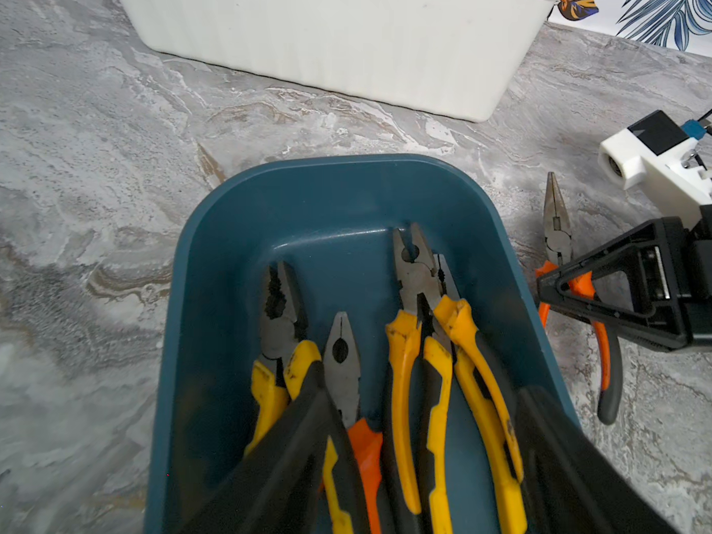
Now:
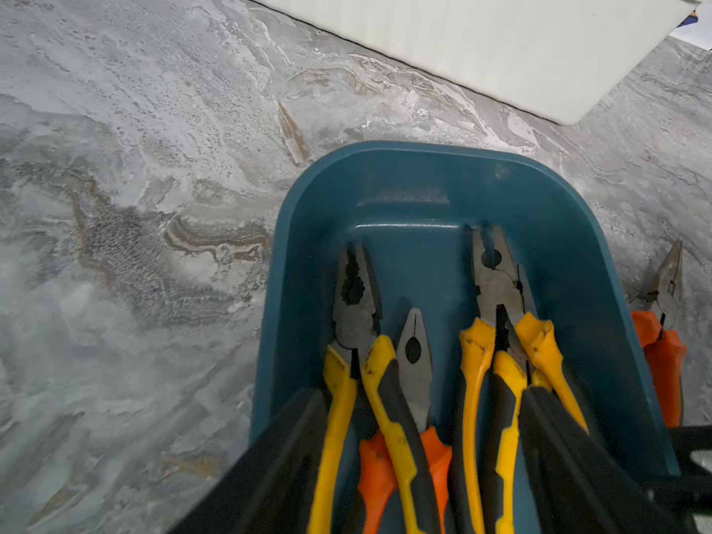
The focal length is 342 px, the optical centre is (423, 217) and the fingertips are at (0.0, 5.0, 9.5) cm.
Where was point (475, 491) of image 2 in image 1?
[408, 470]
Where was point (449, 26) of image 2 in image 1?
[349, 49]
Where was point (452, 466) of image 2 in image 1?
[384, 451]
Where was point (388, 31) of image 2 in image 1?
[296, 62]
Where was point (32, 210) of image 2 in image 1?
out of view
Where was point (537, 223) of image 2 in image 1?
[449, 214]
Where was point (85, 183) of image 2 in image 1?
[2, 249]
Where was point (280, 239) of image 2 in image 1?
[179, 267]
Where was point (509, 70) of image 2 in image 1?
[413, 81]
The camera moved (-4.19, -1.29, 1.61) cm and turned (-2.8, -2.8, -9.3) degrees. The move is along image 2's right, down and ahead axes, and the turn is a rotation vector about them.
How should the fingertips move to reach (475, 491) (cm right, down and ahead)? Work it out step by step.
Same point in image 1: (408, 470)
Lens distortion: small
Without the rotation = (408, 470) rotated by (2.8, 2.8, 9.3) degrees = (387, 440)
Disparity in x = 387 - 475 = -88 px
Pixels from centre = 387 - 423 = -36 px
Depth = (focal length × move right - pixels from centre × move ahead) / disparity = (342 × (-4.19) - (-36) × 1.61) / (-88) = (-1432.98 - (-57.96)) / (-88) = -1375.02 / (-88) = 15.6 cm
Right of the camera ≈ 2.4 cm
Down from the camera ≈ 11.7 cm
From the fingertips = (right, down, depth) - fingertips = (2.4, 11.7, 15.6) - (0.0, 5.0, 9.5) = (2.4, 6.7, 6.1) cm
Between the fingers? no
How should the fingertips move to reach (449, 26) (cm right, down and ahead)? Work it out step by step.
Same point in image 1: (349, 49)
Lens distortion: small
Without the rotation = (349, 49) rotated by (2.8, 2.8, 9.3) degrees = (394, 20)
Disparity in x = 394 - 449 = -55 px
Pixels from centre = 394 - 423 = -29 px
Depth = (focal length × move right - pixels from centre × move ahead) / disparity = (342 × (-4.19) - (-29) × 1.61) / (-55) = (-1432.98 - (-46.69)) / (-55) = -1386.29 / (-55) = 25.2 cm
Right of the camera ≈ 1.9 cm
Down from the camera ≈ -13.2 cm
From the fingertips = (right, down, depth) - fingertips = (1.9, -13.2, 25.2) - (0.0, 5.0, 9.5) = (1.9, -18.2, 15.7) cm
Between the fingers? no
